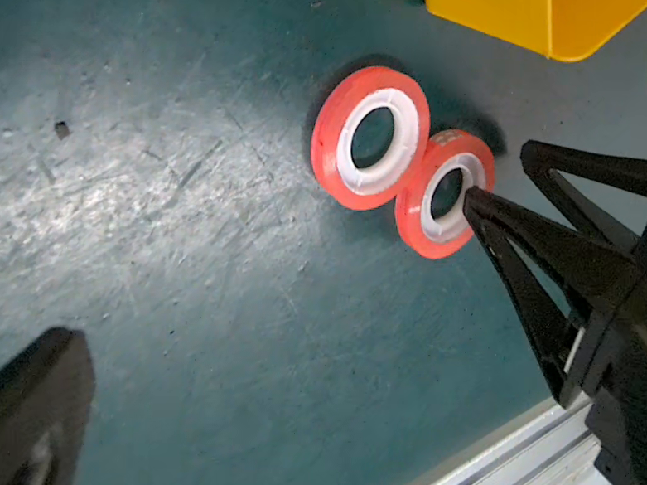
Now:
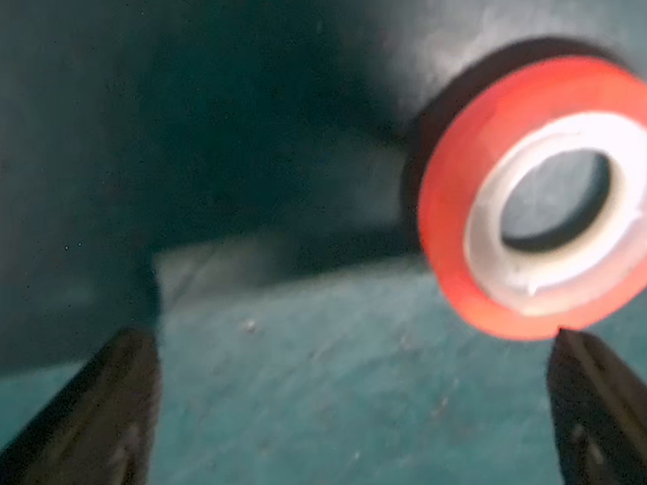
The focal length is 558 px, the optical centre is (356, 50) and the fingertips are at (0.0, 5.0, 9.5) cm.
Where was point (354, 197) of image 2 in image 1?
[292, 127]
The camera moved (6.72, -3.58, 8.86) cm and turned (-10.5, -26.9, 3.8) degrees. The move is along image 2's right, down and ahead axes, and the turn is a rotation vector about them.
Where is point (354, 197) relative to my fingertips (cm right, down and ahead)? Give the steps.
Match in image 1: (292, 127)
Lens distortion: small
Without the rotation = (292, 127) rotated by (10.5, 26.9, -3.8) degrees = (565, 19)
Disparity in x = 565 - 354 = 211 px
Pixels from centre = 565 - 356 = 209 px
Depth = (focal length · move right - pixels from centre · move ahead) / disparity = (558 · 6.72 - 209 · 8.86) / 211 = (3749.76 - 1851.74) / 211 = 1898.02 / 211 = 9.0 cm
Right of the camera ≈ 0.0 cm
Down from the camera ≈ 2.2 cm
Offset = (right, down, depth) - fingertips = (0.0, 2.2, 9.0) - (0.0, 5.0, 9.5) = (0.0, -2.8, -0.5) cm
Is that point where the fingertips would close? no
